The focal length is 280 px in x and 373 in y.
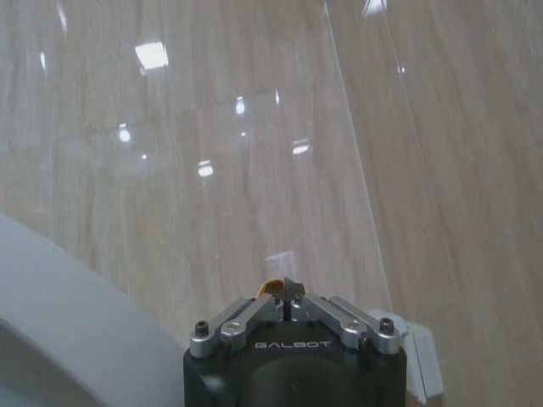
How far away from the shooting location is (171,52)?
2.506ft

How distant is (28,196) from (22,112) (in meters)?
0.181

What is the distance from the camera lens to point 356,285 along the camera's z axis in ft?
2.090

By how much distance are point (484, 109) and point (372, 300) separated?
14.60 inches

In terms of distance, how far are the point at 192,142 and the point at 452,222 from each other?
597 mm

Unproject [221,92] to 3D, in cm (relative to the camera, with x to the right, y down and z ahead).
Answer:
(-14.6, -23.8, 74.4)

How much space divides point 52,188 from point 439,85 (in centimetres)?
88.3

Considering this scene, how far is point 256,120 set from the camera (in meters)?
0.728

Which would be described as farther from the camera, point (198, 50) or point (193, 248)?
point (198, 50)

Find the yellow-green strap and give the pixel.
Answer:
(270,287)

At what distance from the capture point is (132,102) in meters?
0.737

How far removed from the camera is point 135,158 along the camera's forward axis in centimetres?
70.9

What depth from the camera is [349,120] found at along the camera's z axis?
72.3cm

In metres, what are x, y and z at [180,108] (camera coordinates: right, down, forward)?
(-0.254, -0.205, 0.736)

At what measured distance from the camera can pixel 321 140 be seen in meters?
0.714

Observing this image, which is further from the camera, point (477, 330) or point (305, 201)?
point (305, 201)

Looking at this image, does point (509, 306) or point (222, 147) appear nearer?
point (509, 306)

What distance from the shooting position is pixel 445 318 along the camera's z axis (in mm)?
514
